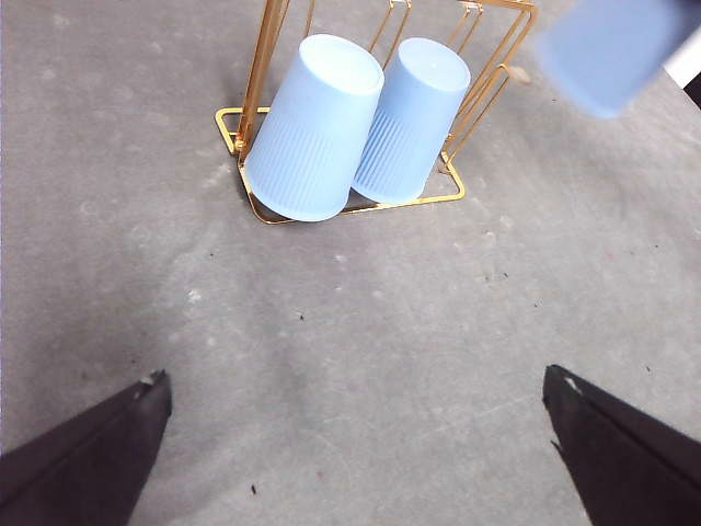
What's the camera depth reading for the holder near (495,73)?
Approximately 413 mm

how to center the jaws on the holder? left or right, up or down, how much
112 mm to the right / 74 mm up

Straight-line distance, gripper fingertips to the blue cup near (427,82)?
Approximately 264 mm

